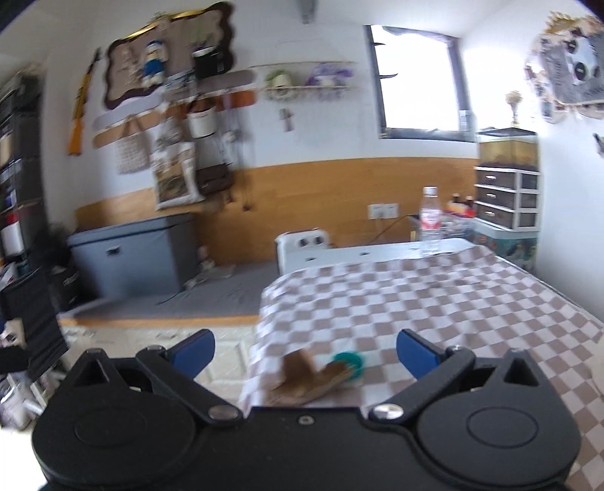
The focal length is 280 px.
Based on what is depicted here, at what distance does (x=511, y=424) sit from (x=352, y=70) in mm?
1704

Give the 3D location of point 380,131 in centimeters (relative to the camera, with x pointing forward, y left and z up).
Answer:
(142.4, -40.1, 73.8)

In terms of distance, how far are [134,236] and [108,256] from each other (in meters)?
0.227

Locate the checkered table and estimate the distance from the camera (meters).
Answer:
[434,302], 0.546 meters

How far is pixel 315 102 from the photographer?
1362 mm

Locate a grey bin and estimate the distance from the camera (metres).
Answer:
[132, 257], 1.212 metres

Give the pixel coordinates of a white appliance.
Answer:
[304, 246]

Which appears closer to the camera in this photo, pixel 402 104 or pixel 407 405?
pixel 407 405

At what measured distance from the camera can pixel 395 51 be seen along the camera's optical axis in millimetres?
1327

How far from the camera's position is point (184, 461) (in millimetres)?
37

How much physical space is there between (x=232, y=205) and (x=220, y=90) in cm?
67.7

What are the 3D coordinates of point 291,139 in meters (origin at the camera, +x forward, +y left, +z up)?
(1.420, 0.095, 0.666)

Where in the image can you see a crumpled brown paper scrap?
(302, 378)

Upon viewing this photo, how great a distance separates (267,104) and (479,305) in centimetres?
140.4

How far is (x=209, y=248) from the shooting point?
5.167 feet

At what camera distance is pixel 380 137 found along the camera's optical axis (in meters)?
1.428

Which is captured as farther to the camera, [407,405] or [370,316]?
[370,316]

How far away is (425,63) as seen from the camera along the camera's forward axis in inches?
53.57

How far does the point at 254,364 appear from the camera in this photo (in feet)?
1.427

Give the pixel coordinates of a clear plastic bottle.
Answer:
(430, 219)

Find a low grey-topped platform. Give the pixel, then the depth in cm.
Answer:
(211,298), 119.3 cm

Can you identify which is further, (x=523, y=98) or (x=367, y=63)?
(x=367, y=63)

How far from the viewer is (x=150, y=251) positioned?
47.55 inches
